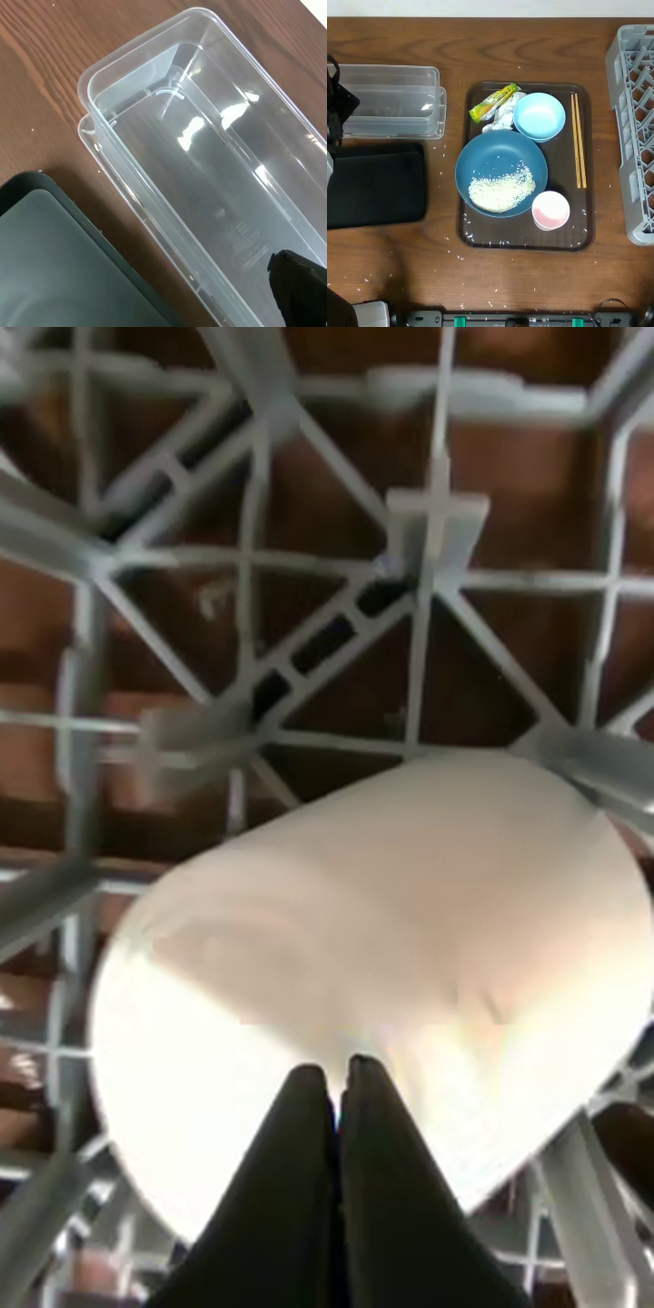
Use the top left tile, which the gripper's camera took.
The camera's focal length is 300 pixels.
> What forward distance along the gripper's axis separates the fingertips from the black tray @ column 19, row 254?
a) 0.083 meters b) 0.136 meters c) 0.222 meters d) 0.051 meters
b
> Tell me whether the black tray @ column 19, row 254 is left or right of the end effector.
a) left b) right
a
